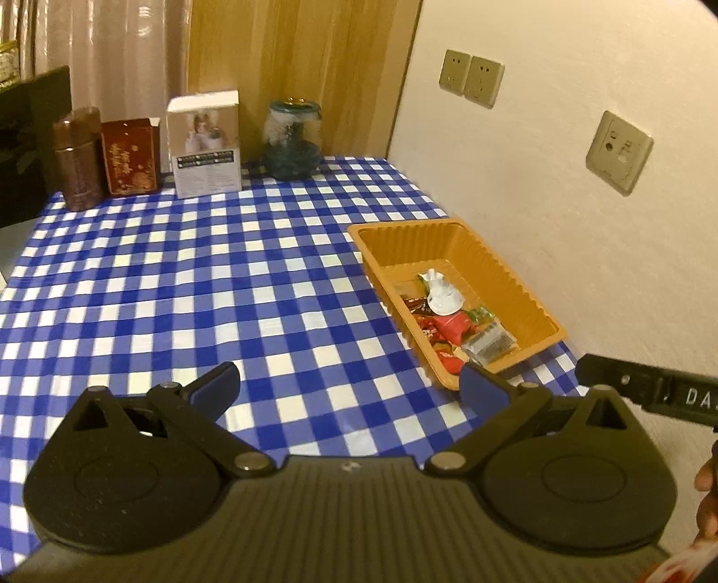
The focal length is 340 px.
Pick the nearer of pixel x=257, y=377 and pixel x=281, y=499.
Pixel x=281, y=499.

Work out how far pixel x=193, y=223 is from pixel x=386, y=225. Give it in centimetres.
32.7 centimeters.

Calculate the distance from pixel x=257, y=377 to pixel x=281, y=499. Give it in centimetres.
30.9 centimeters.

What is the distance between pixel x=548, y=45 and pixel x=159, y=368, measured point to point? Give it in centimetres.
69.5 centimeters.

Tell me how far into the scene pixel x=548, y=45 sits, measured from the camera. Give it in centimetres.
34.6 centimeters.

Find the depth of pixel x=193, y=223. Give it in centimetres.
52.7 centimeters.

